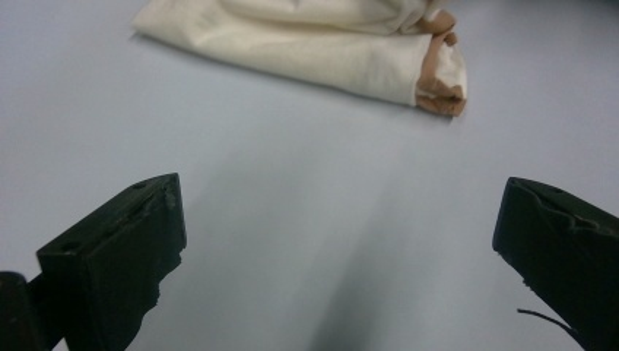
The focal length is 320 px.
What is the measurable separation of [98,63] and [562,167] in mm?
311

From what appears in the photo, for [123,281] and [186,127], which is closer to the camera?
[123,281]

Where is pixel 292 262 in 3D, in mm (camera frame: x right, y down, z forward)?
(-9, 43, 160)

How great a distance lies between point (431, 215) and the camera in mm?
171

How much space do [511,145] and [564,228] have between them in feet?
0.47

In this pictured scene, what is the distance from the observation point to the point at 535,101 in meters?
0.21

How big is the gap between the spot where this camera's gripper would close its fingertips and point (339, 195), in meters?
0.06

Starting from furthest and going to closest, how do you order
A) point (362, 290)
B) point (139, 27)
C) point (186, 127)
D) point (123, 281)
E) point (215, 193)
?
point (139, 27) → point (186, 127) → point (215, 193) → point (362, 290) → point (123, 281)

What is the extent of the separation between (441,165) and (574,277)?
123 millimetres

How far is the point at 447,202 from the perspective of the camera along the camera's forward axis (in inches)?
6.87

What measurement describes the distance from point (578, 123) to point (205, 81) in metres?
0.24

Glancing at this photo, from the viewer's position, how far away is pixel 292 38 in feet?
0.72

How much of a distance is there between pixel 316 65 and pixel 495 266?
15.7 centimetres

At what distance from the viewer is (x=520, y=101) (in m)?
0.21

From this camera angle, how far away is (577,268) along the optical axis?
6.6 centimetres

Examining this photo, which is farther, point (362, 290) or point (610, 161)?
point (610, 161)

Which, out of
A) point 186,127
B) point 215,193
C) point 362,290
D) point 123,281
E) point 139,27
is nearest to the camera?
point 123,281

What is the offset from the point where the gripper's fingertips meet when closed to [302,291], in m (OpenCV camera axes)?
(-0.013, 0.048, 0.040)

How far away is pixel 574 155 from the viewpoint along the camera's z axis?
0.19 metres

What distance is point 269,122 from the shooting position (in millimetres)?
199

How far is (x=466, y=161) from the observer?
7.34 inches

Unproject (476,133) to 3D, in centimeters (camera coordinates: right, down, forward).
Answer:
(10.4, -2.6, 19.6)

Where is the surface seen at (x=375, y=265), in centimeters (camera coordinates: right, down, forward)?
(3.3, 4.5, 15.9)

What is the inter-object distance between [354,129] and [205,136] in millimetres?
92

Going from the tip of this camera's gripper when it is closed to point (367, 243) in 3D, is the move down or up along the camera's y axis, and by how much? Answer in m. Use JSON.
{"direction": "down", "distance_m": 0.027}

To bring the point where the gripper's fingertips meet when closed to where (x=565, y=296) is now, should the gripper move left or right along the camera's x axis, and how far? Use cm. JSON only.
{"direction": "right", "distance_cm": 4.6}

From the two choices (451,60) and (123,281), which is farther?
(451,60)
